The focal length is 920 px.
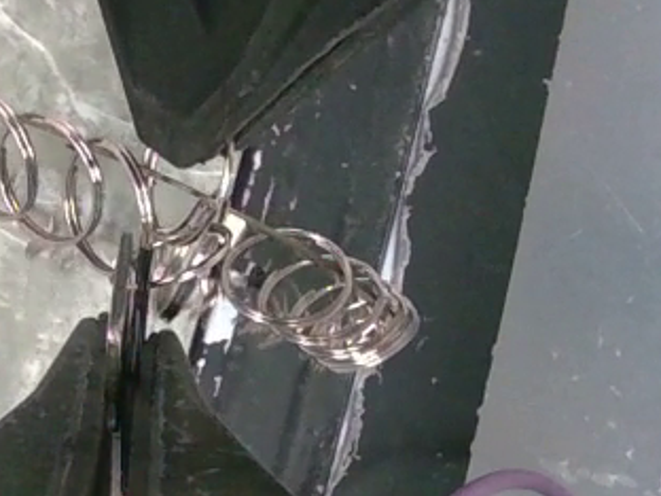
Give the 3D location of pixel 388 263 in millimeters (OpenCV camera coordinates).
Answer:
(21, 6, 369)

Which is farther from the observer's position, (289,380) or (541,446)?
(541,446)

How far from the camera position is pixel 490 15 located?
395 millimetres

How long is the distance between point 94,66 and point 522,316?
199mm

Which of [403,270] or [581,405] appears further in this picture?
[581,405]

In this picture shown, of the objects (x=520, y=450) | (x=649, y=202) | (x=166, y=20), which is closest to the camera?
(x=166, y=20)

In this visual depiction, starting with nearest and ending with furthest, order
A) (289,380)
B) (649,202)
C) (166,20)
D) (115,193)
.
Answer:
(166,20) → (115,193) → (289,380) → (649,202)

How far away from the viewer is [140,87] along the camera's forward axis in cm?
13.0

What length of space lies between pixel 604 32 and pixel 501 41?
5.3 cm

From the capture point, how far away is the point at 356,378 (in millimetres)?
360

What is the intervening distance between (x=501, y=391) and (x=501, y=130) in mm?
106

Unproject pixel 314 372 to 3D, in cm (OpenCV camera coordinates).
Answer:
(-0.7, 4.7, 35.4)

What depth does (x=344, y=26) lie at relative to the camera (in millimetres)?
95

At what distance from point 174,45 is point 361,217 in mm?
251

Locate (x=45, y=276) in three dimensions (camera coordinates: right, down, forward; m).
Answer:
(-0.102, 0.010, 0.318)

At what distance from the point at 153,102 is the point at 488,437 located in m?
0.283

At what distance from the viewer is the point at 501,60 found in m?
0.396

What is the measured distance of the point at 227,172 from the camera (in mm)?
347

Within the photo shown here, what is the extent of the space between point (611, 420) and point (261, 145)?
188mm

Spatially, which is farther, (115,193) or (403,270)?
(403,270)

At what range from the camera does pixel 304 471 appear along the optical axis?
1.149 feet

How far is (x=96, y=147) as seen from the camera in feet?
1.069

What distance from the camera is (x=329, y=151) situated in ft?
1.196
